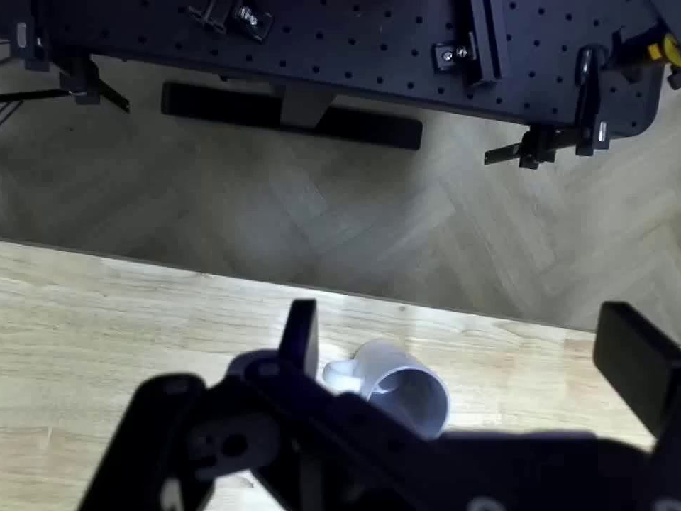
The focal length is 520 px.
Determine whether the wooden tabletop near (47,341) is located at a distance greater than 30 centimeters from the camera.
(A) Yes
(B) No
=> A
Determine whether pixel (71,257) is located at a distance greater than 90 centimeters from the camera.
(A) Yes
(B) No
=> B
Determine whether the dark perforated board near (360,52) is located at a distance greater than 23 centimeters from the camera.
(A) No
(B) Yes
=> B
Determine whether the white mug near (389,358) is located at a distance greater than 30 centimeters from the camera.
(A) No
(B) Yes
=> B
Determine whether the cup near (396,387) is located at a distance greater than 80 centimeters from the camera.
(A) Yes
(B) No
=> B
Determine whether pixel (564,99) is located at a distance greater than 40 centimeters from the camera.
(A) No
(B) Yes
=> B
